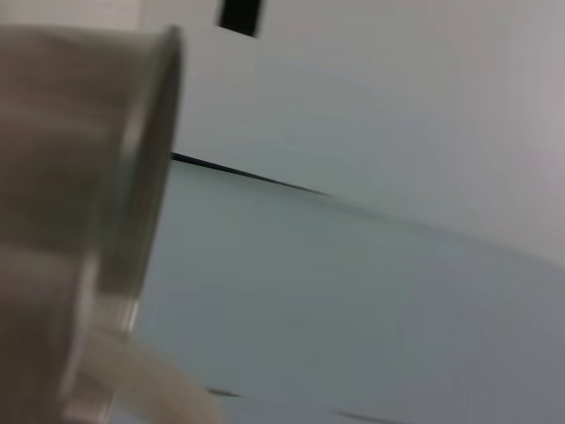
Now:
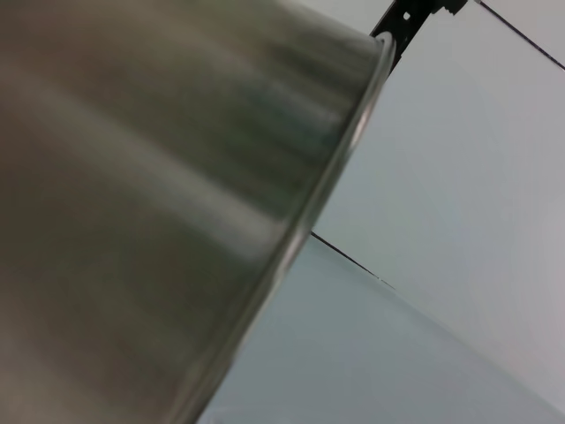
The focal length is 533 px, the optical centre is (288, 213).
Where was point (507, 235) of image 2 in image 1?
[459, 125]
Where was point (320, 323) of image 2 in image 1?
[308, 268]
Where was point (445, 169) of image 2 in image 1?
[380, 80]
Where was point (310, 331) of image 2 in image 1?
[300, 279]
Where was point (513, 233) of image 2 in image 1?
[464, 121]
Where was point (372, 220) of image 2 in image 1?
[328, 152]
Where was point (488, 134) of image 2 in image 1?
[411, 32]
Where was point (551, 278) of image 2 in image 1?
[512, 152]
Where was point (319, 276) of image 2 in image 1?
[294, 224]
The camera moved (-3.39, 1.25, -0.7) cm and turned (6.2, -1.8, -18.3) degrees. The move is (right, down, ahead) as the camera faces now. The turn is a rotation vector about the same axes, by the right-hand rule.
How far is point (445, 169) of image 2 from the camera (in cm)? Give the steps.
Same point in image 1: (380, 80)
Lens distortion: small
Corrected for the turn = (380, 80) rotated by (-6.2, 1.8, 18.3) degrees = (423, 176)
Parallax in x = 423 − 445 = -22 px
Pixels from centre = 423 − 288 = 135 px
Depth = (focal length × move right − pixels from centre × move ahead) / parallax = (533 × (-3.39) − 135 × (-0.7)) / (-22) = (-1806.87 − (-94.5)) / (-22) = -1712.37 / (-22) = 77.8 cm
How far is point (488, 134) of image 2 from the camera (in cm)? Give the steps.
Same point in image 1: (411, 32)
Lens distortion: small
Corrected for the turn = (411, 32) rotated by (-6.2, 1.8, 18.3) degrees = (466, 141)
Parallax in x = 466 − 488 = -22 px
Pixels from centre = 466 − 288 = 178 px
Depth = (focal length × move right − pixels from centre × move ahead) / parallax = (533 × (-3.39) − 178 × (-0.7)) / (-22) = (-1806.87 − (-124.6)) / (-22) = -1682.27 / (-22) = 76.5 cm
